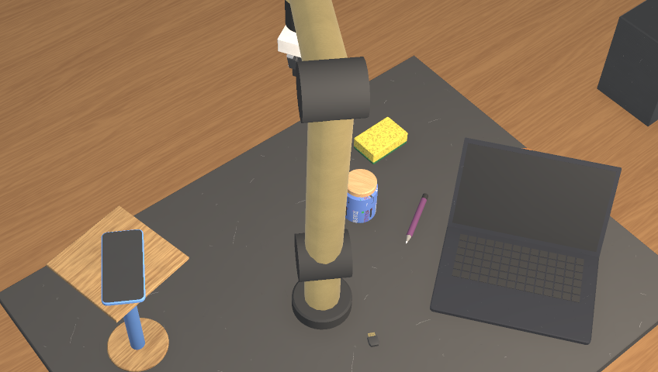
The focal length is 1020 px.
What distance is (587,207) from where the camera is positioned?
2.131 metres

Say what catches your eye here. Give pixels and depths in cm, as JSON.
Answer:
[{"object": "phone", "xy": [122, 267], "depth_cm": 177.1}, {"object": "marker", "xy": [417, 217], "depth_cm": 221.5}]

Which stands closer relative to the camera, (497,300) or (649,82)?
(497,300)

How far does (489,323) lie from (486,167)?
0.328 m

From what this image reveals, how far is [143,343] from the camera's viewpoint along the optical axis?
2.001 m

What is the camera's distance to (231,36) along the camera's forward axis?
3.765 m

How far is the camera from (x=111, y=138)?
3.435m

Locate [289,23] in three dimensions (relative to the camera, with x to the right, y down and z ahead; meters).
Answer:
(-0.074, -0.309, 1.948)

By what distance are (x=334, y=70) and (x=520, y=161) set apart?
0.749 m

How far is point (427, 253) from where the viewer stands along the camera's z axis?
2172mm

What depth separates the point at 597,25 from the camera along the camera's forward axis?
3.844 metres

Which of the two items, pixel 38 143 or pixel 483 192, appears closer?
pixel 483 192

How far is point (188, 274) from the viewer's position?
2.124 metres

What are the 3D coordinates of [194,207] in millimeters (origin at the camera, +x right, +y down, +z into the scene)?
(-294, 47, 2236)

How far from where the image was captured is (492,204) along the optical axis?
2169 millimetres

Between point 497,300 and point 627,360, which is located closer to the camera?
point 497,300

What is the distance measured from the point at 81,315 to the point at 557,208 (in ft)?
3.288

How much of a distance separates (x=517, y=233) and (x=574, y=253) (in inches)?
4.98
